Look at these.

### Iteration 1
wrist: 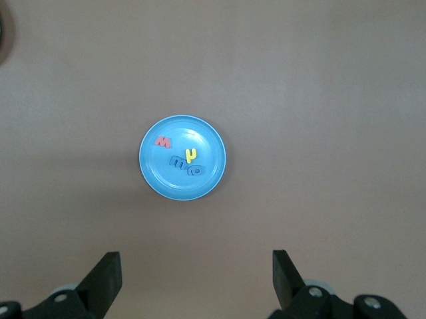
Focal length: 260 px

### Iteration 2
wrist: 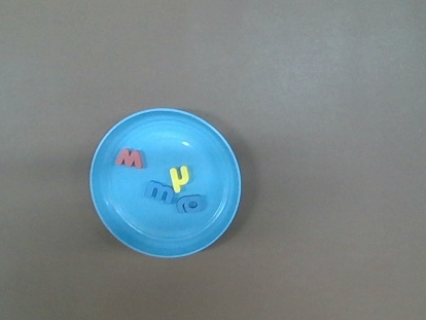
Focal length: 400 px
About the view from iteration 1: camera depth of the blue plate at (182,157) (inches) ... 24
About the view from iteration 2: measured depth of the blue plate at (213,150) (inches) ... 21
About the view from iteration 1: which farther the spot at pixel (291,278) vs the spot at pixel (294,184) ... spot at pixel (294,184)
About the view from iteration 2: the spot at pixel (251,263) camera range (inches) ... 22
